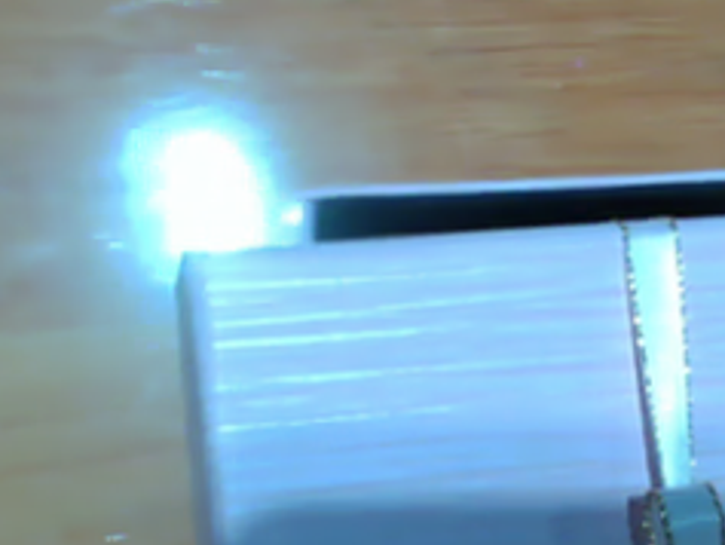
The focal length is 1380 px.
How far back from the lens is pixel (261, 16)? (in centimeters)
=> Approximately 37.2 centimetres.
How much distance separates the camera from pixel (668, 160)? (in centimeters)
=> Approximately 37.9 centimetres.
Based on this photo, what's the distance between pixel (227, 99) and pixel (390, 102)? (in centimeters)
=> Approximately 4.3 centimetres.
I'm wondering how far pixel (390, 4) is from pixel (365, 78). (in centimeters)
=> Approximately 2.1 centimetres.
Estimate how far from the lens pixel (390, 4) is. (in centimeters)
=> Approximately 37.5 centimetres.
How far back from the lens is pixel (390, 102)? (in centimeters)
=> Approximately 37.4 centimetres.
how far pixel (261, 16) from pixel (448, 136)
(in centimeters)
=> Approximately 5.8 centimetres.
